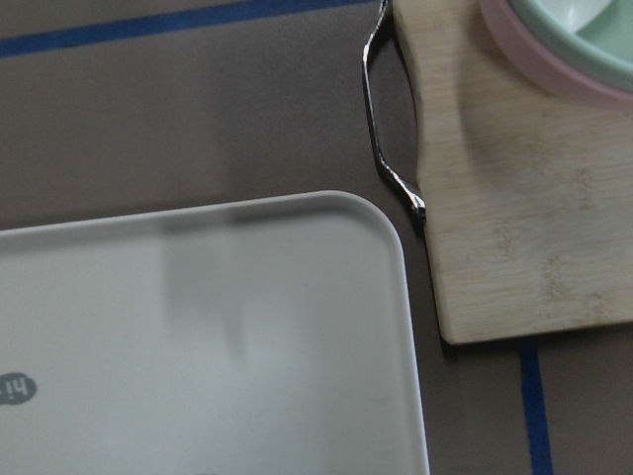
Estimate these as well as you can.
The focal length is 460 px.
The depth of the wooden board located at <515, 198> is 21.0 cm.
The distance of point <14, 259> from the wooden board located at <515, 198> is about 25.3 cm.
The camera sees point <14, 259> at a depth of 23.9 cm.
Measured in 3D, the distance from point <331, 307> to point <264, 104> is 10.9 cm.
As far as I can tell, point <331, 307> is 22.9 cm from the camera.
Point <264, 104> is at a depth of 23.5 cm.
Point <468, 57> has a depth from the camera of 21.0 cm.
The distance between the lens and point <37, 91> is 24.1 cm.
